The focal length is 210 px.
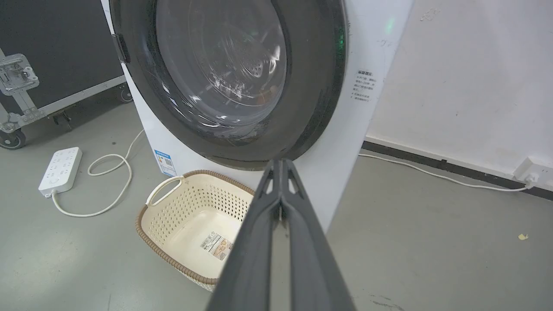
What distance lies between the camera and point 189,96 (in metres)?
0.51

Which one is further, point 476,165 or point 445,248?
point 476,165

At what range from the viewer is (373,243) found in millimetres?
635

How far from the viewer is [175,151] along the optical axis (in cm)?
65.7

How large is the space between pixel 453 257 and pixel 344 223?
327 millimetres

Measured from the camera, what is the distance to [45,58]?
31.76 inches

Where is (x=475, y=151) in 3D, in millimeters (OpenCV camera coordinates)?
(788, -8, 802)

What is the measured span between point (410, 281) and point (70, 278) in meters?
0.89

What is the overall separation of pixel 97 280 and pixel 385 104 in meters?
1.09

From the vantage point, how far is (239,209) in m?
0.63

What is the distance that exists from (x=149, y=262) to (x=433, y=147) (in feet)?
3.56

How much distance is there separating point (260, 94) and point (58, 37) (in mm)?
1015

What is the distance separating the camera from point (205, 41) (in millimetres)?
439

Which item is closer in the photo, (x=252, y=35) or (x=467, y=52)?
(x=252, y=35)

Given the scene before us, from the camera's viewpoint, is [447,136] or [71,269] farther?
[447,136]

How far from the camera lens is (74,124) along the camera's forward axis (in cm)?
106.0

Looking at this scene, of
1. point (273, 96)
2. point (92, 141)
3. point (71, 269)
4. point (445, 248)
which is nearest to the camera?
point (273, 96)

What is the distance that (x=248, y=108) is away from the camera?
0.48 meters

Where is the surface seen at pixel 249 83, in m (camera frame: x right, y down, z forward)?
(-0.055, -0.151, 0.449)

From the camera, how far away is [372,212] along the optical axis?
2.379 feet

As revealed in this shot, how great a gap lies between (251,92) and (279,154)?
5.93 inches

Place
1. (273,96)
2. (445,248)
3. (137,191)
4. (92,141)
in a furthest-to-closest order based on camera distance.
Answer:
(92,141)
(137,191)
(445,248)
(273,96)

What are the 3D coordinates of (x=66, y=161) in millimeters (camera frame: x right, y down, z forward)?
(-832, 29, 808)
